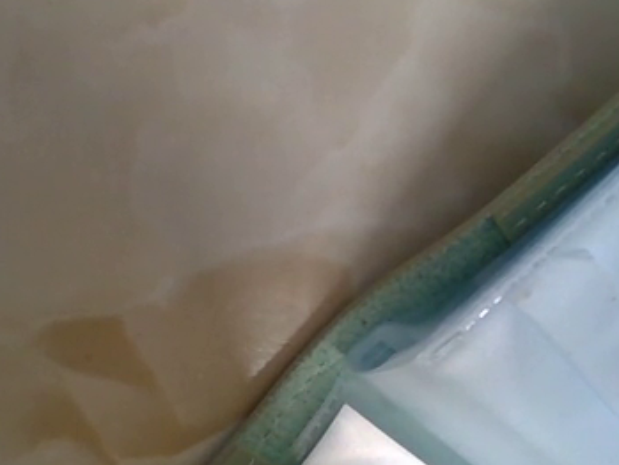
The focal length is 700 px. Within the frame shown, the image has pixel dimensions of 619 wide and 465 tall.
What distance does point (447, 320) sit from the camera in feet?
0.318

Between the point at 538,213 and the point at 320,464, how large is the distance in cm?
4.8

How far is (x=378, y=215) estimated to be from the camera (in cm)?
9.3

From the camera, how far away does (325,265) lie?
9.1 centimetres

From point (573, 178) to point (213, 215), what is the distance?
0.171 feet

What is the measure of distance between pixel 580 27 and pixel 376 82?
3.3cm

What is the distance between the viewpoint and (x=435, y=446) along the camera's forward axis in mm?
108

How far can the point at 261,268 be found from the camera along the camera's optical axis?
87 millimetres

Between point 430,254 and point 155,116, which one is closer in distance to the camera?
point 155,116

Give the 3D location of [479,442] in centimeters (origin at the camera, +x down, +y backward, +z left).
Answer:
(3.4, -11.1, -2.7)

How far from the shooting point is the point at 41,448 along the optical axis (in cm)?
8.0

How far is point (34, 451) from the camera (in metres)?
0.080

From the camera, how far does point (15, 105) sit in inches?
2.71

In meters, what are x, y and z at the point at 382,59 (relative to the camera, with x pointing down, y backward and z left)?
(-0.021, -0.086, -0.009)

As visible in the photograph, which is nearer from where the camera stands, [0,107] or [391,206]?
[0,107]

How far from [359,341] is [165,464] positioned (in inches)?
1.20

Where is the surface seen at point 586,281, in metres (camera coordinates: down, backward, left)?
(0.007, -0.103, -0.041)

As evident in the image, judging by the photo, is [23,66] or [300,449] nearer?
[23,66]

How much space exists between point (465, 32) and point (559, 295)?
0.040 m

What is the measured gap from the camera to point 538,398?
110 mm
